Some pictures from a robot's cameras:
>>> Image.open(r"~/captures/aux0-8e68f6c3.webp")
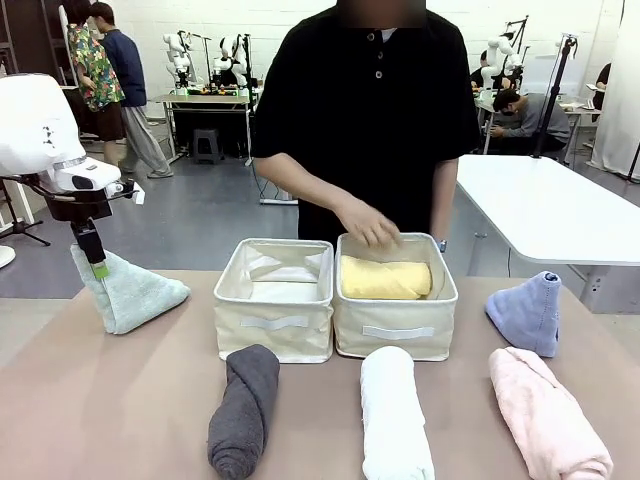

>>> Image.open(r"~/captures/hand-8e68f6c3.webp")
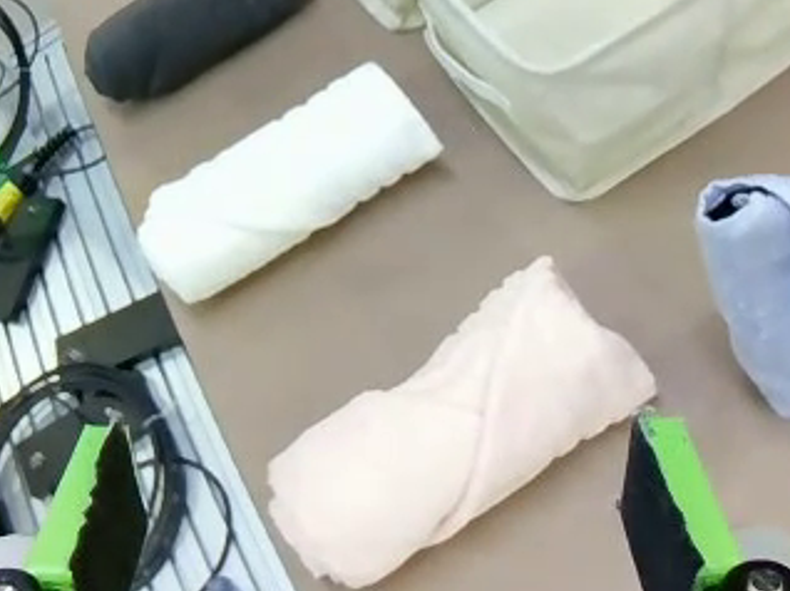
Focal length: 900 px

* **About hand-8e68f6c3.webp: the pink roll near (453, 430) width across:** 87 mm
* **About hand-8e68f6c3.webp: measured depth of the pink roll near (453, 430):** 469 mm
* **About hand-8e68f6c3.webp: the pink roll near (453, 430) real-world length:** 212 mm
